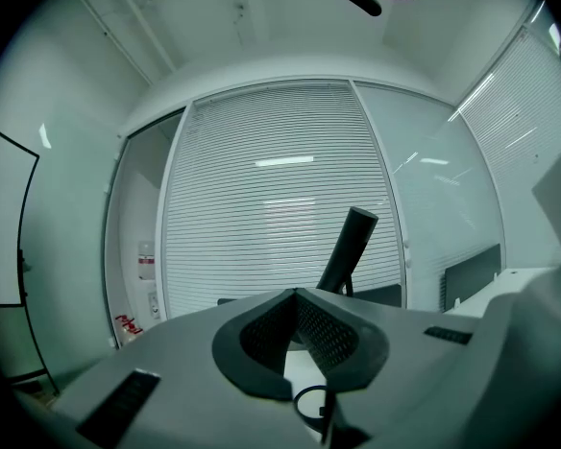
(1) Do you think the surface at 389,300 or the table lamp at 348,248 is closer to the camera? Reply in plain English.
Solution: The table lamp at 348,248 sits closer.
(2) I want to know how far the surface at 166,135 is from the camera. Reply in plain English.
Solution: Maybe 108 cm.
(3) So how far is the table lamp at 348,248 from the surface at 389,300? Reply in plain English.
Solution: approx 52 cm
(4) Which is at less depth: the surface at 287,104 or the surface at 391,166? Reply in plain English.
Solution: Going with the surface at 391,166.
